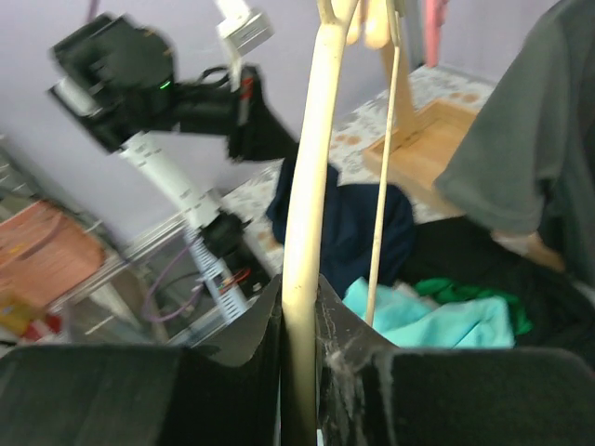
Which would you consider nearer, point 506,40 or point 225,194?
point 506,40

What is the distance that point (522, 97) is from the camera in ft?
0.82

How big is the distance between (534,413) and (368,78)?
44.56 inches

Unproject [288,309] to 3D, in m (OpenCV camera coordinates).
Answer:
(-0.004, 0.024, 0.106)

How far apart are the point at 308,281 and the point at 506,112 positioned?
235 mm

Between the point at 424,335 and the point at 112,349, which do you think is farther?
the point at 424,335

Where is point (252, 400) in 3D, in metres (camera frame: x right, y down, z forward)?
(-0.007, 0.026, 0.055)

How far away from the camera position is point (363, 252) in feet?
1.46

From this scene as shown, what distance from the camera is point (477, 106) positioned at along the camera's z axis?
0.87 metres

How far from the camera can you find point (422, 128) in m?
0.86

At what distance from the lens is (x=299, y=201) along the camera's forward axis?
11.2 centimetres

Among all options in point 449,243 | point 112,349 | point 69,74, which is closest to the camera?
point 112,349

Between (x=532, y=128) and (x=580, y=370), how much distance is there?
0.28 meters

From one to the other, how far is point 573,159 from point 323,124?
284mm

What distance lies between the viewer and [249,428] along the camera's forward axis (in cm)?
6.4

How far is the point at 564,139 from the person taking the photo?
0.29m

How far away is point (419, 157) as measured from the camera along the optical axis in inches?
32.07
